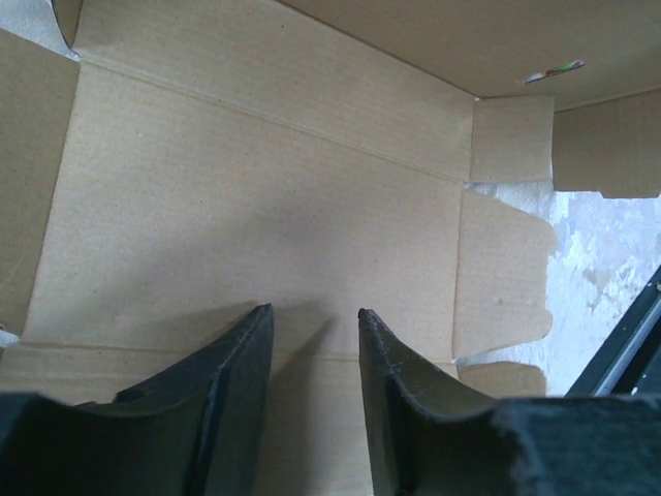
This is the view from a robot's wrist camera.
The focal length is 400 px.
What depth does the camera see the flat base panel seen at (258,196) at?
Approximately 0.153m.
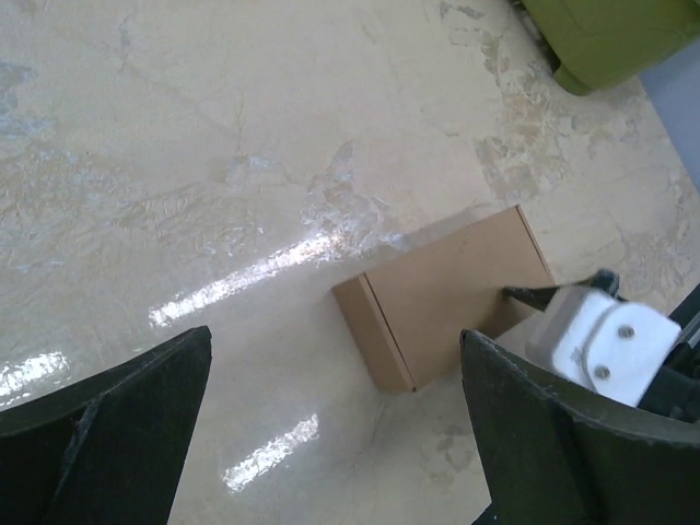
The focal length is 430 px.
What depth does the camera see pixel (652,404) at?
Approximately 0.227m.
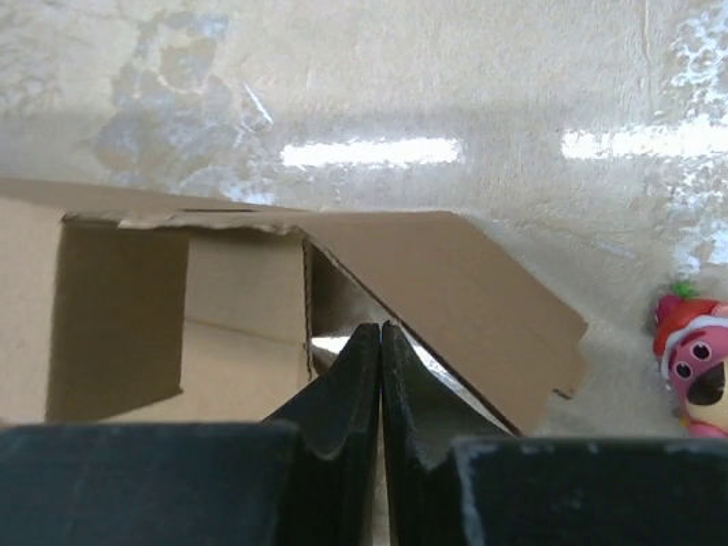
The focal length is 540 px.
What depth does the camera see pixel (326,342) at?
Approximately 0.201m.
